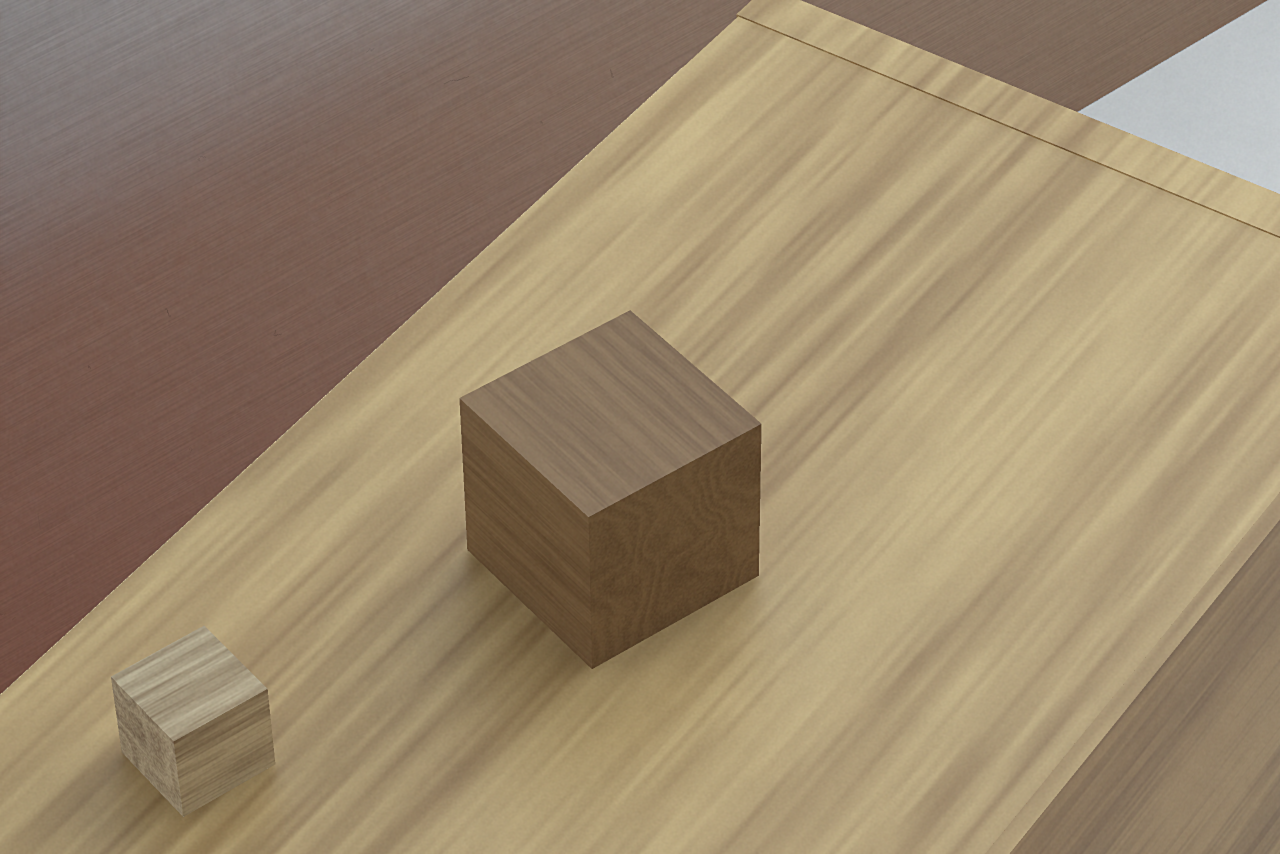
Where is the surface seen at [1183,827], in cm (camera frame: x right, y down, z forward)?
(12.1, 9.0, 89.8)

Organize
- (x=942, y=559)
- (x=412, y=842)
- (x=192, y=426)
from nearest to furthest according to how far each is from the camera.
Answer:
(x=412, y=842)
(x=942, y=559)
(x=192, y=426)

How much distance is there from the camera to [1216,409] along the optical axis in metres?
0.89

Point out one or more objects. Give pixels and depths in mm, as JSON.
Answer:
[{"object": "cube", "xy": [611, 487], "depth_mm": 811}]

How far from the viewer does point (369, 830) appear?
2.638ft

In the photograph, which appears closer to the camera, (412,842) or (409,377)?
(412,842)

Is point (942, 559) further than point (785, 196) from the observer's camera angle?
No

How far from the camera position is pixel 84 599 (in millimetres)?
1448

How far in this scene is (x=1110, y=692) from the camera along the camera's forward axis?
2.723 ft

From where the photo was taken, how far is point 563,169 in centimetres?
150.2

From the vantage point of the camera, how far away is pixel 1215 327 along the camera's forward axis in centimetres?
91.2

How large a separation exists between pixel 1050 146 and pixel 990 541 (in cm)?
13.5

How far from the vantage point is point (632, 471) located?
81.5 centimetres

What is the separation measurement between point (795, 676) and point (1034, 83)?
34.82 inches

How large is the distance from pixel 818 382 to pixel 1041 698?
106mm

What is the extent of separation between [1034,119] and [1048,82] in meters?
0.73

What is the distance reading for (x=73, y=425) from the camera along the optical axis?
1.39 meters

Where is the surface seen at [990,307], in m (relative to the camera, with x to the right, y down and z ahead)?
(0.080, -0.027, 0.917)
